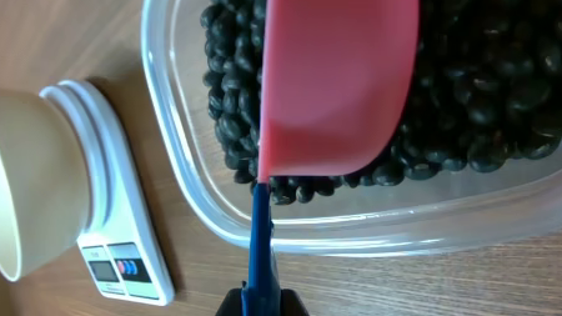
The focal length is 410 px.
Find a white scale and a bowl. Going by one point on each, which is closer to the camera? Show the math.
White scale: pixel (116, 242), depth ≈ 36.8 cm
Bowl: pixel (463, 210), depth ≈ 9.6 cm
Compare the depths: 9.6 < 36.8
Closer: bowl
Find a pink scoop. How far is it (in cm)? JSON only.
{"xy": [341, 23], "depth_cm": 9.9}
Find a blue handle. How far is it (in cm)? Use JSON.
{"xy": [261, 287], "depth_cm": 7.8}
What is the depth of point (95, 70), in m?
0.372
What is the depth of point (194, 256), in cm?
32.3
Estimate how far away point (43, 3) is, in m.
0.428
